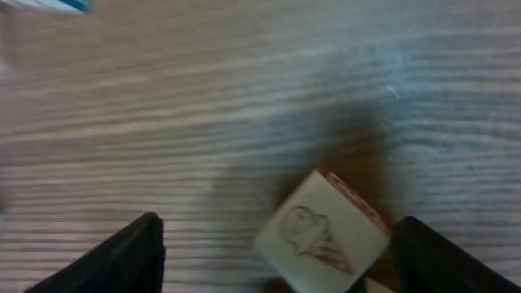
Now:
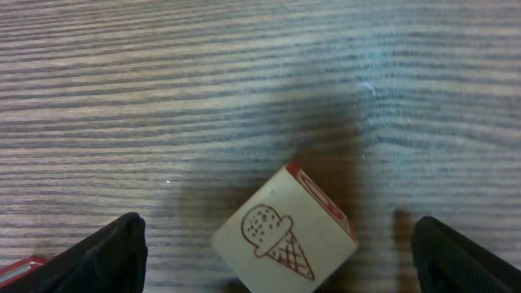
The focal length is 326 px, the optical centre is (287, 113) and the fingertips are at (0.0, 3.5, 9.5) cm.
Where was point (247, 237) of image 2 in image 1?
[286, 237]
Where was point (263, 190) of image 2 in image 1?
[298, 192]
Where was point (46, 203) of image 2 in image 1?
[100, 211]
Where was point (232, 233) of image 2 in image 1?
[273, 234]
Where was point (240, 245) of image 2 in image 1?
[280, 245]
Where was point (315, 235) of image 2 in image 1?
[350, 232]
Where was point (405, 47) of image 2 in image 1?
[425, 51]
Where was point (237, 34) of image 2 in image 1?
[263, 48]
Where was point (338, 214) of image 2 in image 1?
[371, 212]
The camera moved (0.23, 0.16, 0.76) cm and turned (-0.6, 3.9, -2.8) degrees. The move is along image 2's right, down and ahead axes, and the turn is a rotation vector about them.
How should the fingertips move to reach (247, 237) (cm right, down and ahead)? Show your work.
Match in image 1: (286, 237)
Lens distortion: small, but there's too little parallax to triangulate reliably
Depth ≈ 8.7 cm
Right of the camera = (x − centre x) × depth / focal length = (247 − 287) × 8.7 / 326 = -1.1 cm
Down from the camera = (y − centre y) × depth / focal length = (237 − 113) × 8.7 / 326 = 3.3 cm
Offset = (right, down, depth) − fingertips = (-1.1, 3.3, 8.7) − (0.0, 3.5, 9.5) = (-1.1, -0.2, -0.8) cm
Between the fingers? yes
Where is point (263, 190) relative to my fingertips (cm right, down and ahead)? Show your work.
Match in image 1: (298, 192)
Lens distortion: small
Corrected for the turn = (298, 192) rotated by (0.6, -3.9, 2.8) degrees = (272, 188)
Disparity in x = 272 − 263 = 9 px, too small to triangulate
Depth ≈ 8.8 cm
Right of the camera = (x − centre x) × depth / focal length = (263 − 287) × 8.8 / 326 = -0.6 cm
Down from the camera = (y − centre y) × depth / focal length = (190 − 113) × 8.8 / 326 = 2.1 cm
Offset = (right, down, depth) − fingertips = (-0.6, 2.1, 8.8) − (0.0, 3.5, 9.5) = (-0.6, -1.4, -0.7) cm
Between the fingers? maybe
